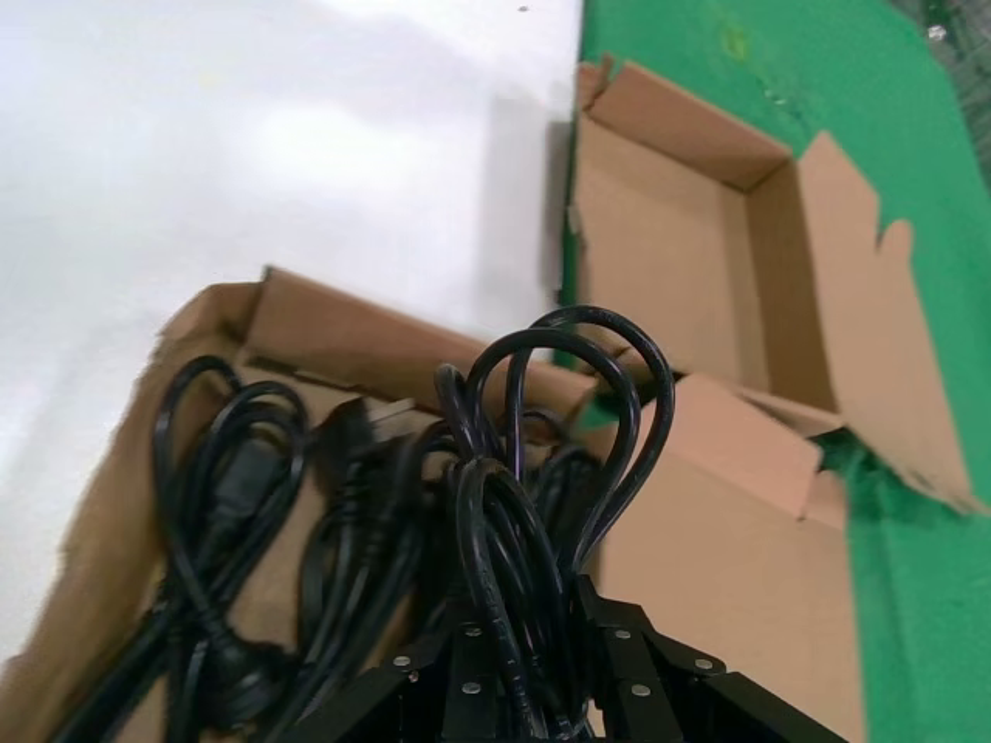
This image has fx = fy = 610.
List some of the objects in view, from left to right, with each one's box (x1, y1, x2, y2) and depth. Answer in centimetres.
1. cardboard box: [0, 269, 593, 743], 29.8 cm
2. cardboard box: [571, 60, 988, 511], 50.0 cm

